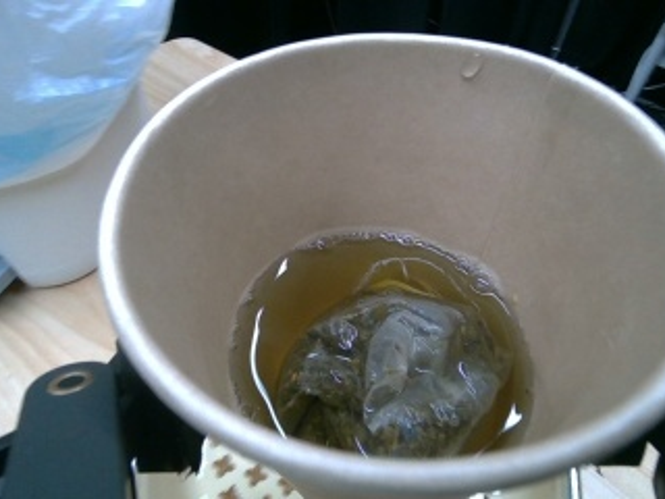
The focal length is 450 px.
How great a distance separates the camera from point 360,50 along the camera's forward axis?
0.326 feet

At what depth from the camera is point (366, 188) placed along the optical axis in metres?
0.136

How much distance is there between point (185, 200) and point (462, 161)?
0.230 feet

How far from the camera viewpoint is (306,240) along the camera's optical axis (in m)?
0.141

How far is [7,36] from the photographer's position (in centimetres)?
21.7

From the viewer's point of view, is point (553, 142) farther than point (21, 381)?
No

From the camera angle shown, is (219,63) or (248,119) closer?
(248,119)

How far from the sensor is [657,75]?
5.636 ft

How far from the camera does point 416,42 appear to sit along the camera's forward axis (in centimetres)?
9.7

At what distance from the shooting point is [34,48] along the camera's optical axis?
0.226 m

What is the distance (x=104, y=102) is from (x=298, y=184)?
0.652 ft

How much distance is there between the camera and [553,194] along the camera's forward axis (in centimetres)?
9.7

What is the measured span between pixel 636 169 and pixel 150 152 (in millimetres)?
85

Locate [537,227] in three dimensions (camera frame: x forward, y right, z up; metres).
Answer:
(0.107, 0.049, 0.005)

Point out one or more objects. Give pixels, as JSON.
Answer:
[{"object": "soaked tea bag", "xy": [393, 369]}]

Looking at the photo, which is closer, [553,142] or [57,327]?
[553,142]

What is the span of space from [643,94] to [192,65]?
1887mm

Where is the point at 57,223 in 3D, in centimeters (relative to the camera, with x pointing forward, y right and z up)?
(30.4, -18.6, 1.8)
